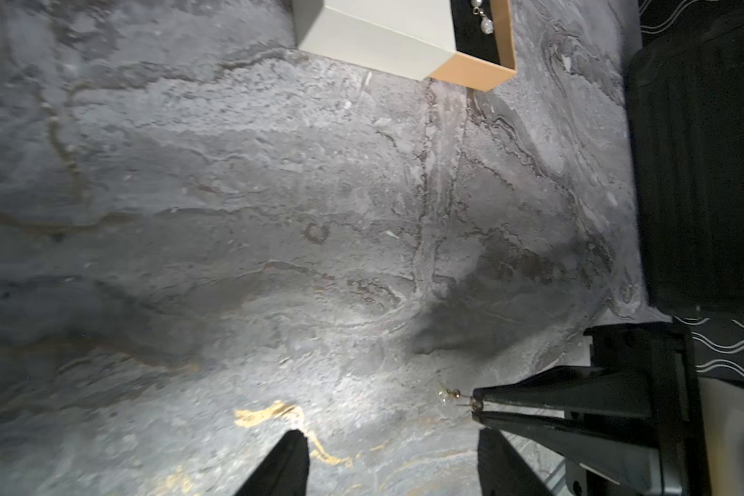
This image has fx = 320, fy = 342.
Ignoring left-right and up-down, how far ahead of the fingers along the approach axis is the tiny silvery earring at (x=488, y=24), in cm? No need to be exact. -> 23
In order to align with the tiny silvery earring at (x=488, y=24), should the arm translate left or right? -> right
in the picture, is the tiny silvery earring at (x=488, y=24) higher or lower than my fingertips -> higher
